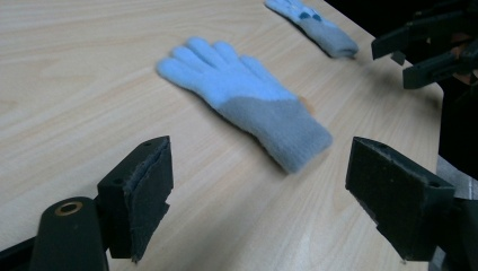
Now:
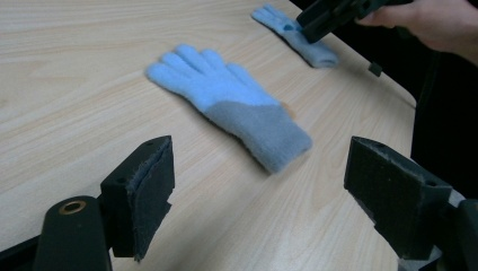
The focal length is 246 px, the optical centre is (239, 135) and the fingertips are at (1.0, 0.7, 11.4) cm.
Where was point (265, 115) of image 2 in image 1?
[282, 110]
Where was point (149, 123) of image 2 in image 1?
[160, 122]
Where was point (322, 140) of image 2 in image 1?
[343, 136]
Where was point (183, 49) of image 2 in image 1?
[194, 42]
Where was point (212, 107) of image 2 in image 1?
[226, 104]
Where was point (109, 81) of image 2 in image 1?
[119, 79]
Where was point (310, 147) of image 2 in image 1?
[330, 144]
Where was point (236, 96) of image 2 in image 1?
[250, 91]
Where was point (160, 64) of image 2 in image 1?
[171, 59]
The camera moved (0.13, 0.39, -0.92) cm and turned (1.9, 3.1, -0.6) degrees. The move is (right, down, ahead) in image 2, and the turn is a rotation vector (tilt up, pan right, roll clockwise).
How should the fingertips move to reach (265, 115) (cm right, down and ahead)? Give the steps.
Match in image 1: (282, 110)
Lens distortion: small
With the camera's turn undone = (282, 110) rotated by (-1.9, -3.1, 0.6) degrees = (269, 119)
Parallax in x = 269 - 265 = 4 px, too small to triangulate
Estimated depth ~ 18.5 cm
Right of the camera = (x - centre x) * depth / focal length = (265 - 239) * 18.5 / 246 = 2.0 cm
Down from the camera = (y - centre y) * depth / focal length = (115 - 135) * 18.5 / 246 = -1.5 cm
From the fingertips = (right, down, depth) - fingertips = (2.0, -1.5, 18.5) - (1.0, 0.7, 11.4) = (1.0, -2.2, 7.1) cm
If I closed now, would that point be between the fingertips? no
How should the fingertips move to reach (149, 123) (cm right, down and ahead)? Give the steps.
Match in image 1: (160, 122)
Lens distortion: small
With the camera's turn undone = (160, 122) rotated by (-1.9, -3.1, 0.6) degrees = (145, 129)
Parallax in y = 129 - 123 = 6 px, too small to triangulate
Estimated depth ~ 15.7 cm
Right of the camera = (x - centre x) * depth / focal length = (149 - 239) * 15.7 / 246 = -5.7 cm
Down from the camera = (y - centre y) * depth / focal length = (123 - 135) * 15.7 / 246 = -0.8 cm
From the fingertips = (right, down, depth) - fingertips = (-5.7, -0.8, 15.7) - (1.0, 0.7, 11.4) = (-6.7, -1.5, 4.3) cm
If I closed now, would that point be between the fingertips? no
